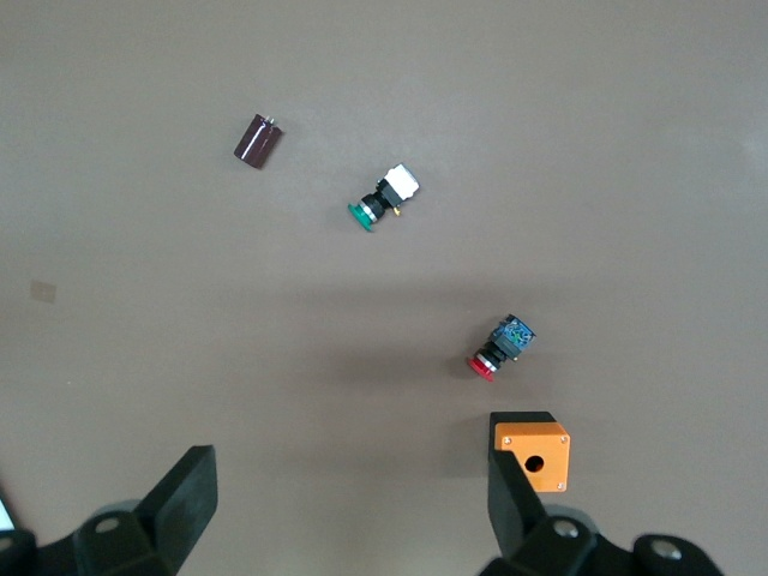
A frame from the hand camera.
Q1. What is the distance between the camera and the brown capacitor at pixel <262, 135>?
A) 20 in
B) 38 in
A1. A

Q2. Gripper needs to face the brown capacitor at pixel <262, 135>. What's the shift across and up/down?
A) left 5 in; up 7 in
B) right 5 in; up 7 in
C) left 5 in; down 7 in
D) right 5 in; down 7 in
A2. A

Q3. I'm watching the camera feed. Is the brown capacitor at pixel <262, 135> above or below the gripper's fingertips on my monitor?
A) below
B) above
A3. B

